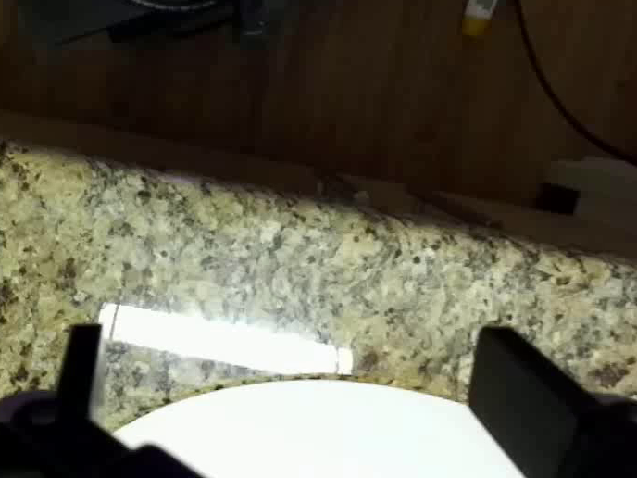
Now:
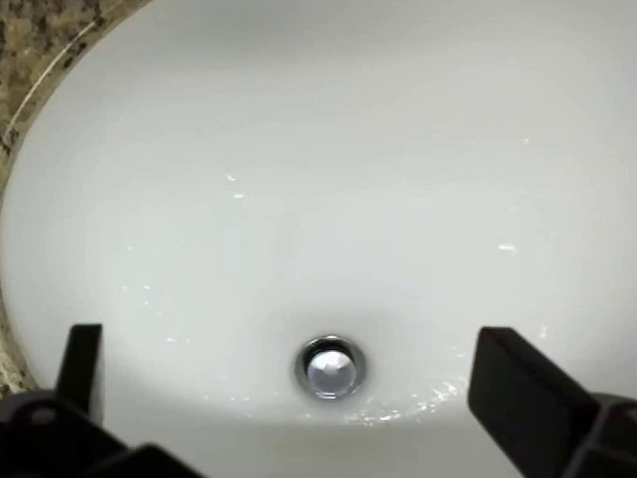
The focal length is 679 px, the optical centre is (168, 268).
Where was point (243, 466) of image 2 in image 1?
out of view
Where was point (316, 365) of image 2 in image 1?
out of view
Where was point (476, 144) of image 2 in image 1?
out of view
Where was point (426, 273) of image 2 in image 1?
out of view
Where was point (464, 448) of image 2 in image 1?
out of view
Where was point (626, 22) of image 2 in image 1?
out of view
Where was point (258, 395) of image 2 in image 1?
out of view
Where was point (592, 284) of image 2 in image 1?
out of view
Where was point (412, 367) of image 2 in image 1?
out of view
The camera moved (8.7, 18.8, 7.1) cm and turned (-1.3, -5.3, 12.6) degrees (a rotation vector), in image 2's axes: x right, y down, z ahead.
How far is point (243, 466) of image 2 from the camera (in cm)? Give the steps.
In image 1: out of view, so can't triangulate
Depth ≈ 40.9 cm
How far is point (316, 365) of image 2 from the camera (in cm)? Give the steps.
In image 1: out of view, so can't triangulate
Depth ≈ 38.1 cm
